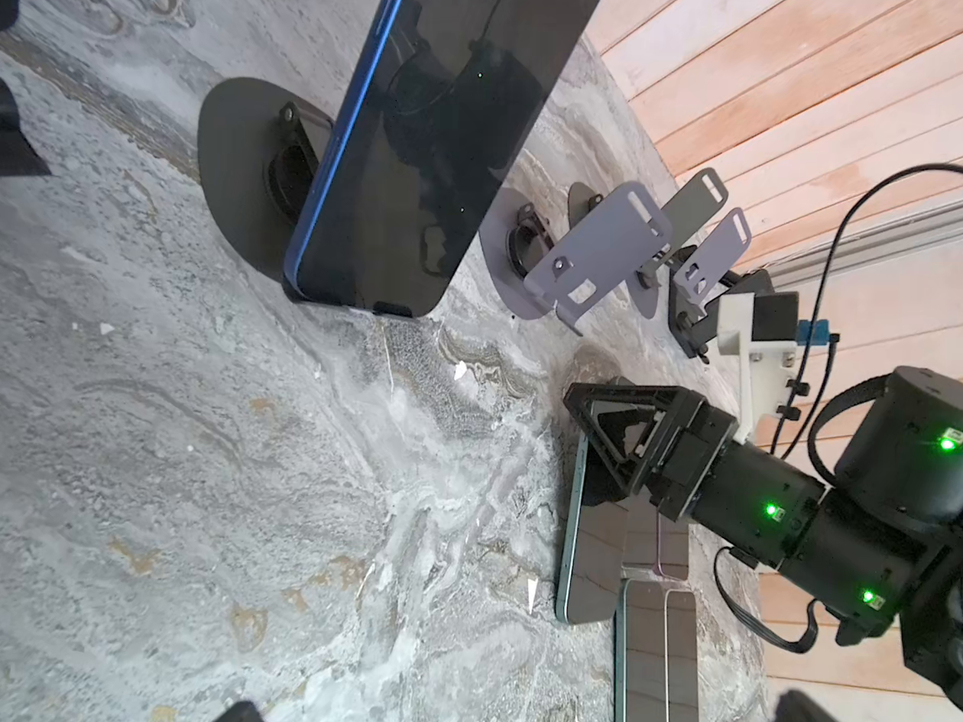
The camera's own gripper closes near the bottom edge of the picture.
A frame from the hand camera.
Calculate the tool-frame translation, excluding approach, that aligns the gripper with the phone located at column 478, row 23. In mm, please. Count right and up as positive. -12, 120
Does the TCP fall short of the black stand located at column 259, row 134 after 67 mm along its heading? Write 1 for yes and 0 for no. 1
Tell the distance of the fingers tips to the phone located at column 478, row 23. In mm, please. 174
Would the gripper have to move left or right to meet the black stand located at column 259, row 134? left
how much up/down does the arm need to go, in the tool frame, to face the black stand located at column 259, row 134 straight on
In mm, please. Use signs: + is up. 93
